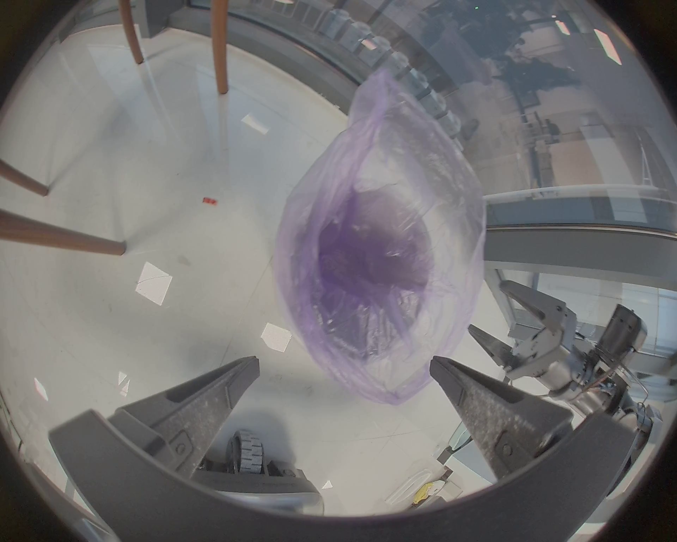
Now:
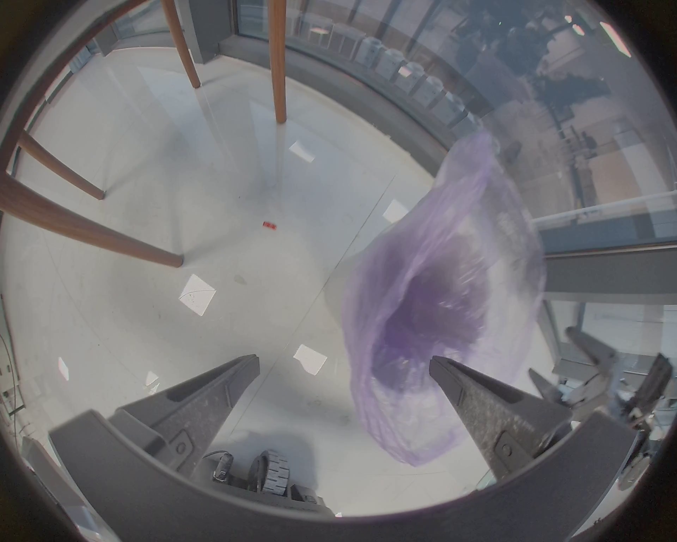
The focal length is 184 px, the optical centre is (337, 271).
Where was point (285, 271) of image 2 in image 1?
[229, 247]
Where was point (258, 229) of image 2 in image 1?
[198, 206]
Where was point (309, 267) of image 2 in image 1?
[254, 241]
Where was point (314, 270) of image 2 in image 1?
[260, 243]
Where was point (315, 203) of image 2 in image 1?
[257, 175]
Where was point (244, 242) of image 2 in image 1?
[185, 221]
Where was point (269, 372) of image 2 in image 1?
[226, 352]
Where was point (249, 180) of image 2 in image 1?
[189, 155]
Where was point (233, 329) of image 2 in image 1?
[184, 312]
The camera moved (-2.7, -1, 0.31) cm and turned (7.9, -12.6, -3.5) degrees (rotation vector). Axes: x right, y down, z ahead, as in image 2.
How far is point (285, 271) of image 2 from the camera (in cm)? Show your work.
Match in image 1: (229, 247)
Lens distortion: too large to triangulate
Depth by eye ≈ 38.4 cm
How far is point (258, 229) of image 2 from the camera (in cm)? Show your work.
Match in image 1: (198, 206)
Lens distortion: too large to triangulate
Depth by eye ≈ 37.1 cm
